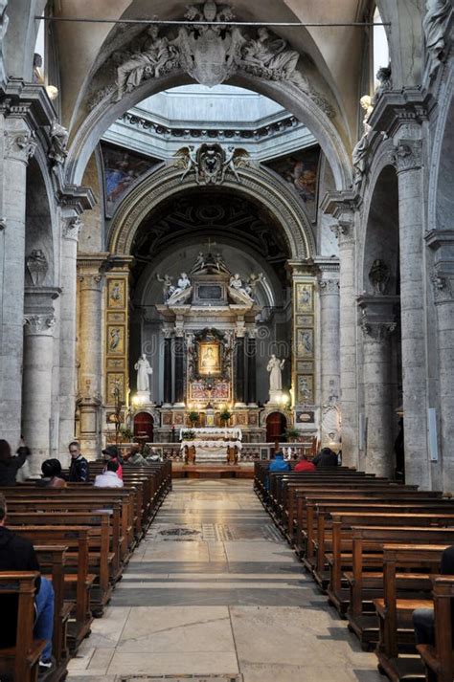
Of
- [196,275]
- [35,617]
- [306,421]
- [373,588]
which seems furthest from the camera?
[196,275]

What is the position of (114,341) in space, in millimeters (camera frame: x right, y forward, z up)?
(-3917, 29359, -33)

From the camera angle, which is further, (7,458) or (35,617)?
(7,458)

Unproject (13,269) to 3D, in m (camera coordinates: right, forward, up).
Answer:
(-3.28, 12.98, 1.11)

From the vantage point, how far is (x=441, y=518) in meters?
6.95

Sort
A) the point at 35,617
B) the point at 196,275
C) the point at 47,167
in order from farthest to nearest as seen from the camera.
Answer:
the point at 196,275
the point at 47,167
the point at 35,617

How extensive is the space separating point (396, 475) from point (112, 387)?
45.8 ft

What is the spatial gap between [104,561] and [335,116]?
1466 centimetres

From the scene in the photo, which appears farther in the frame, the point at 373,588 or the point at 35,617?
the point at 373,588

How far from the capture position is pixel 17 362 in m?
13.0

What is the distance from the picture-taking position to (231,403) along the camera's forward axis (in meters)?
33.9

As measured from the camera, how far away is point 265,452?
27828 mm

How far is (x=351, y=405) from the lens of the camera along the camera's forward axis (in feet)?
60.8

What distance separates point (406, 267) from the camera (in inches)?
528

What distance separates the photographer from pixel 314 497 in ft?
29.7

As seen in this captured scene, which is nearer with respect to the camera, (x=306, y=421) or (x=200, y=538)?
(x=200, y=538)

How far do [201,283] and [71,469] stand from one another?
23.6 meters

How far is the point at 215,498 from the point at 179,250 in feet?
69.6

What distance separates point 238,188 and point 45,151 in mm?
15226

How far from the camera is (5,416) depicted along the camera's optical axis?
12.7 meters

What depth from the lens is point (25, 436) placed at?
641 inches

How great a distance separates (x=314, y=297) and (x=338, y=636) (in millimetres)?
24223

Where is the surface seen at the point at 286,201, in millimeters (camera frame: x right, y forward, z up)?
(2139, 30141, 4996)
